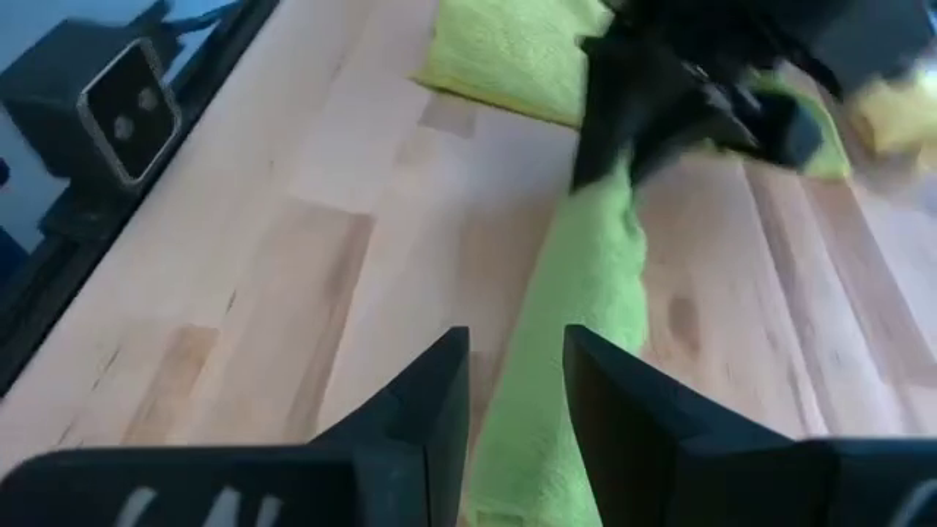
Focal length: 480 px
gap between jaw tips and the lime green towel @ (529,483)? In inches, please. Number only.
3.2
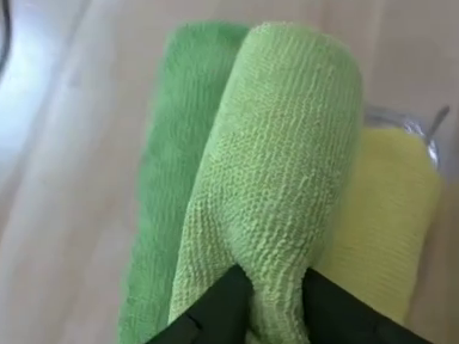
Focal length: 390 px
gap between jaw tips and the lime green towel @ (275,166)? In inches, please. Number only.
1.3
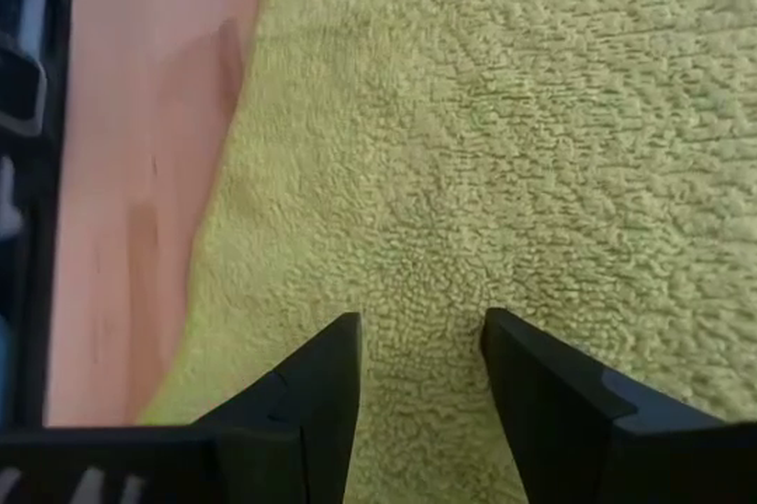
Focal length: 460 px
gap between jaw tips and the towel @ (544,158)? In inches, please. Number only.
2.0
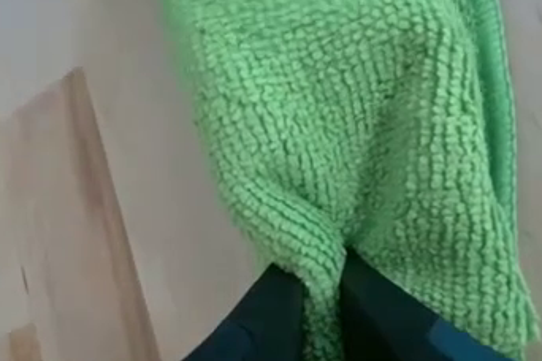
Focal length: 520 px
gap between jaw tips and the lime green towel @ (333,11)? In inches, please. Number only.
2.1
